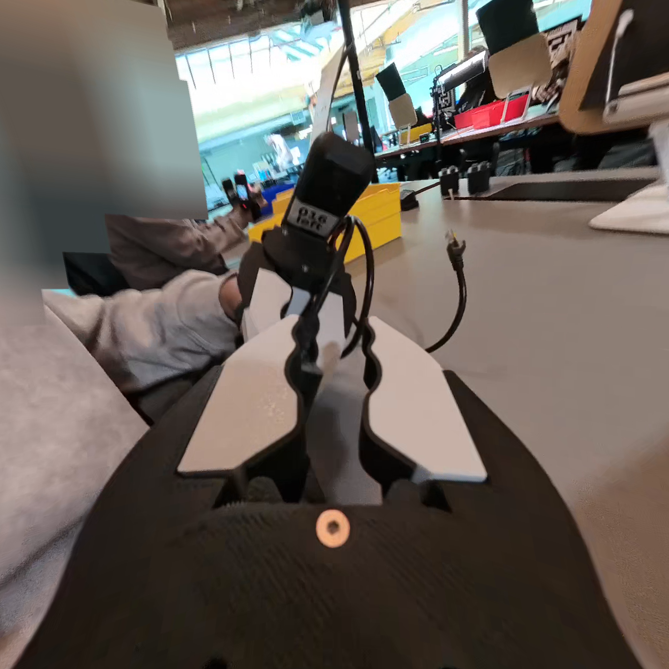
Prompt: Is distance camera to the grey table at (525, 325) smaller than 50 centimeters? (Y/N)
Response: Y

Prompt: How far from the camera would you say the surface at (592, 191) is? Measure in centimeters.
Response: 49.6

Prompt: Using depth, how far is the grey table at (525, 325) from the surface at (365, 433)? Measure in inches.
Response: 10.9

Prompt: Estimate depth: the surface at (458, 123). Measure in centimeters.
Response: 237.9

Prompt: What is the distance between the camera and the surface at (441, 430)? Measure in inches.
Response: 2.9

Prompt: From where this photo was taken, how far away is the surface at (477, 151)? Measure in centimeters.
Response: 195.0

